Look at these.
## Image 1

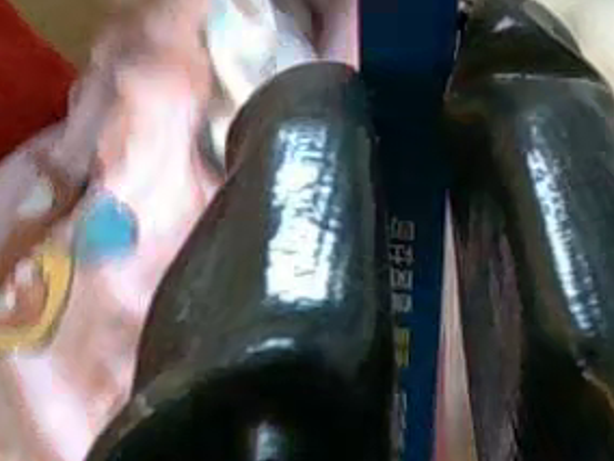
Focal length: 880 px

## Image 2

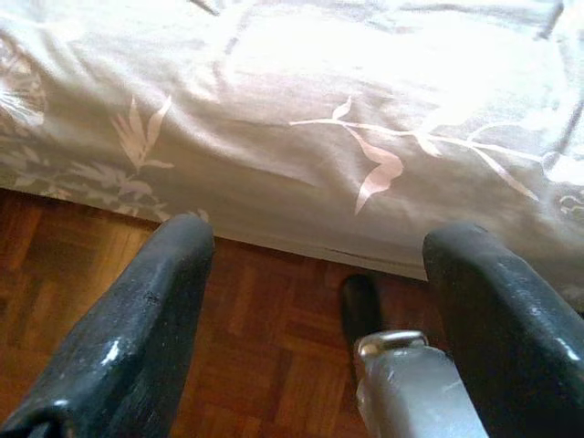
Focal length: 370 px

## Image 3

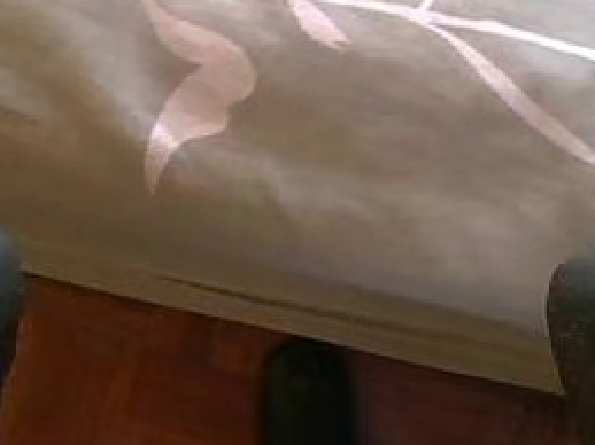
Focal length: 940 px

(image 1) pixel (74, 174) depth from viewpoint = 77.5 cm
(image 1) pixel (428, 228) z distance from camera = 9.5 cm
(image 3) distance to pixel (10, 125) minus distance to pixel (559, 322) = 16.8 cm
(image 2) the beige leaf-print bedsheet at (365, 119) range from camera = 26.1 cm
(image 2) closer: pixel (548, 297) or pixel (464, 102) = Pixel (548, 297)
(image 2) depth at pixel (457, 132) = 25.4 cm
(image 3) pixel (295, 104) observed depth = 25.6 cm
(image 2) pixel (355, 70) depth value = 26.5 cm
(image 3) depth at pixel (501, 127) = 25.2 cm
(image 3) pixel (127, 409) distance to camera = 68.4 cm
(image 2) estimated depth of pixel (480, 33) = 26.5 cm
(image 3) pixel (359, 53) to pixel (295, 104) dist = 2.2 cm
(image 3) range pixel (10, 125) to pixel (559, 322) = 20.8 cm
